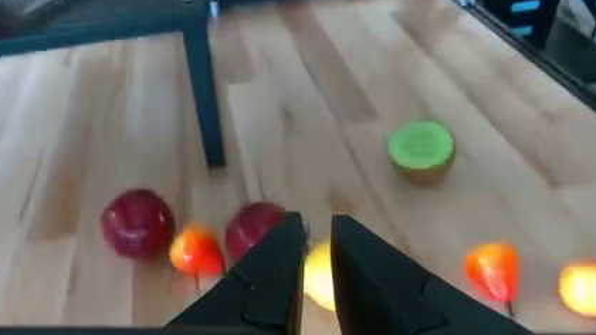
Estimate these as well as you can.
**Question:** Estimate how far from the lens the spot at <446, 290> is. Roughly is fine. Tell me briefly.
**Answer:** The spot at <446, 290> sits 7 centimetres from the camera.

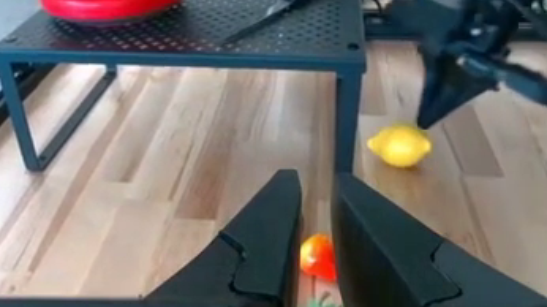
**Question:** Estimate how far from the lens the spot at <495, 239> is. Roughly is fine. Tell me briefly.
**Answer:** The spot at <495, 239> sits 42 centimetres from the camera.

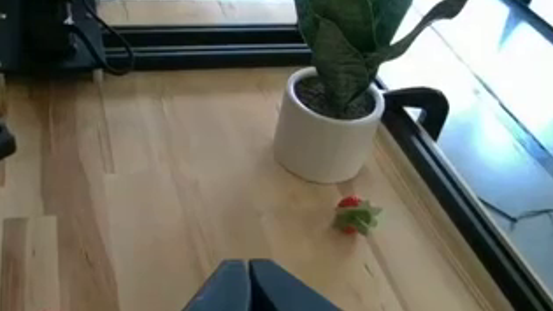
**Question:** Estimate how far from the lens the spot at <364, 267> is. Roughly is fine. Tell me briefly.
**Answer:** The spot at <364, 267> sits 49 centimetres from the camera.

